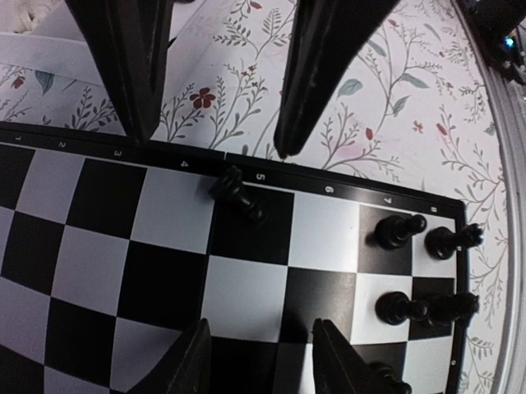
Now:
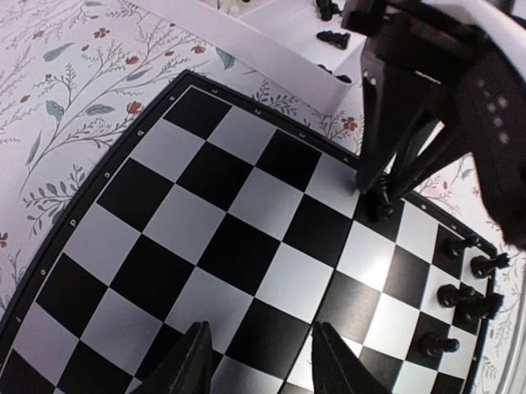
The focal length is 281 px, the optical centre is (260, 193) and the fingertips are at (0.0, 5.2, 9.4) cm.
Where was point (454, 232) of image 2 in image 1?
[390, 208]
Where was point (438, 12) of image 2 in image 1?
out of view
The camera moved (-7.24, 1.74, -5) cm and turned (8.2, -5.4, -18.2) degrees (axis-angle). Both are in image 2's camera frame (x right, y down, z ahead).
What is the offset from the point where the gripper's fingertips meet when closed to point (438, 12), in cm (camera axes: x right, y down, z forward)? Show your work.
In image 1: out of view, so can't triangulate
Estimated depth ≈ 7.8 cm
Right of the camera ≈ 6.9 cm
Down from the camera ≈ -7.0 cm
From the fingertips = (right, down, depth) − fingertips = (6.9, -7.0, 7.8) − (0.0, 5.2, 9.4) = (6.9, -12.2, -1.6) cm
Would the fingertips close on that exact spot? no
